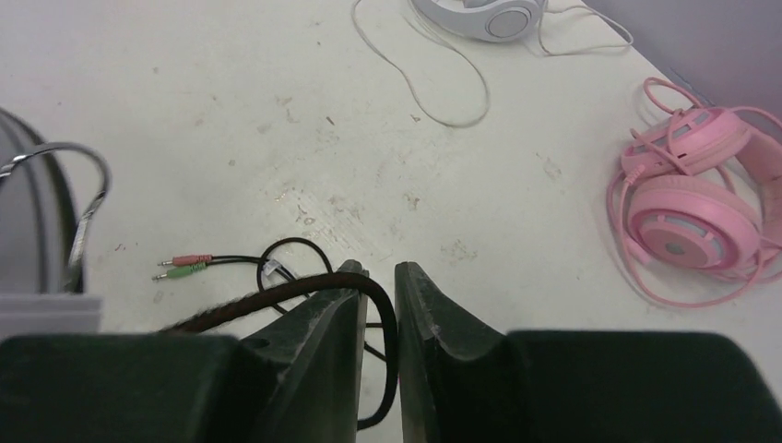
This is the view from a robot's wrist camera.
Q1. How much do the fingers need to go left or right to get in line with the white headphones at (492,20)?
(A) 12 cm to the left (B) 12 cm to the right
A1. B

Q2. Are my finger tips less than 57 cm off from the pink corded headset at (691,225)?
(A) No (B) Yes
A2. B

